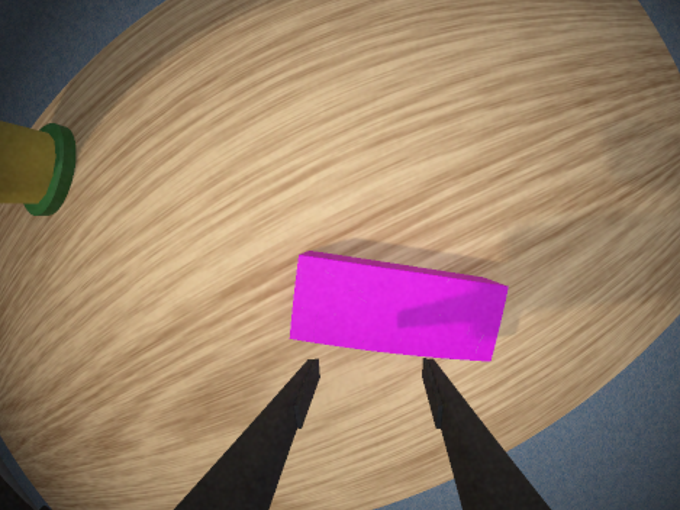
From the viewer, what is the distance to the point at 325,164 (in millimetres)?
198

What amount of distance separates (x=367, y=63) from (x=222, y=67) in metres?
0.110

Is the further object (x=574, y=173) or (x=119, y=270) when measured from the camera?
(x=119, y=270)

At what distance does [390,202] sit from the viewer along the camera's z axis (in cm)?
19.8

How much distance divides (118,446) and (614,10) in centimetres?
73.0

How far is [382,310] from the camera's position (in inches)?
6.48

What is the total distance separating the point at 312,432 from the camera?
0.701ft

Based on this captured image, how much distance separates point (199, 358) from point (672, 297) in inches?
18.19

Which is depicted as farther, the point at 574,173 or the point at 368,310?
the point at 574,173

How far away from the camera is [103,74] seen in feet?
0.663

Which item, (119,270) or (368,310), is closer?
(368,310)

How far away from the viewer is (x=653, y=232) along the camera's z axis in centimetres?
18.5

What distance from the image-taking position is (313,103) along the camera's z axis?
0.642 ft

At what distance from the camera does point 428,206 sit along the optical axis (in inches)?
7.75

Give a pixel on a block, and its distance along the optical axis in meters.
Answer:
(395, 307), 0.164 meters

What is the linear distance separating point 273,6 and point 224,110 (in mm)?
99

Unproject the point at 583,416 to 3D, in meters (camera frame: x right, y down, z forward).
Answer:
(1.121, 0.761, 0.978)

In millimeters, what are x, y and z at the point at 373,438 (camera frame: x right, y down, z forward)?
(23, 143, 212)
